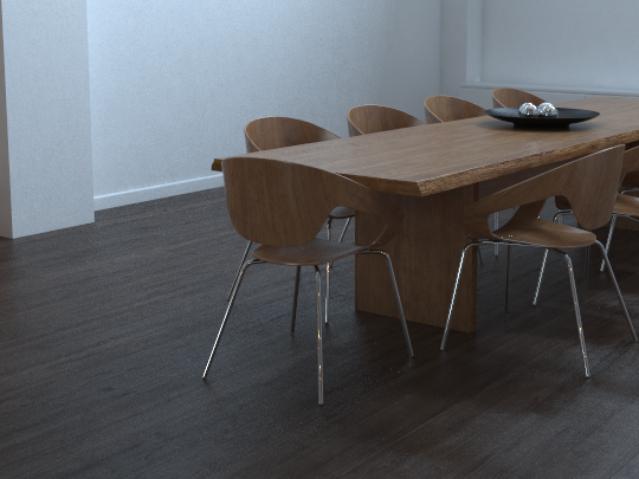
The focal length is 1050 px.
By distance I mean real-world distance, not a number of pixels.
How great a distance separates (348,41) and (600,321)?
504 cm

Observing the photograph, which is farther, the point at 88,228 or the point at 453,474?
the point at 88,228

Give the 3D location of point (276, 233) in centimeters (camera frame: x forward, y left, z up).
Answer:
(369, 15, 2)

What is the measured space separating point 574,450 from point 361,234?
1677 mm

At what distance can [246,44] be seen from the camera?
8.03 meters

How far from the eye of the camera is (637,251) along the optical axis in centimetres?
581

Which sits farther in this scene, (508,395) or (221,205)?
(221,205)

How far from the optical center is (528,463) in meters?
3.16

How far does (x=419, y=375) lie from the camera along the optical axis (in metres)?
3.91

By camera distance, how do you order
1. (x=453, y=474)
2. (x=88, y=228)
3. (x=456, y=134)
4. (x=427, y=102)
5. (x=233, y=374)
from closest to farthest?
(x=453, y=474) → (x=233, y=374) → (x=456, y=134) → (x=427, y=102) → (x=88, y=228)

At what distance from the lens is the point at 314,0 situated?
860 centimetres

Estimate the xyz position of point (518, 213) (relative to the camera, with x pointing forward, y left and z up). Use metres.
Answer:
(4.43, -0.85, 0.11)

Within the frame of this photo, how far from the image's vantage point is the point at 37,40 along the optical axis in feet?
20.3

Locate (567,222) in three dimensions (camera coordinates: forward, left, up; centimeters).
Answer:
(659, -157, 10)

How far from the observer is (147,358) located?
163 inches

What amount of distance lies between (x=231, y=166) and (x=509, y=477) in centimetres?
144

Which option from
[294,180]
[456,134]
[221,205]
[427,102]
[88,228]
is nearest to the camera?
[294,180]

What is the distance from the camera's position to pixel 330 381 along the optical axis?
386cm

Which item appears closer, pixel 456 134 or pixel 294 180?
pixel 294 180

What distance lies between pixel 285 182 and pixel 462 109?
290cm

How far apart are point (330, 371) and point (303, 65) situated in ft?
16.5

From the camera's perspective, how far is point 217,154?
794 centimetres

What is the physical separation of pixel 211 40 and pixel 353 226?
2091 mm
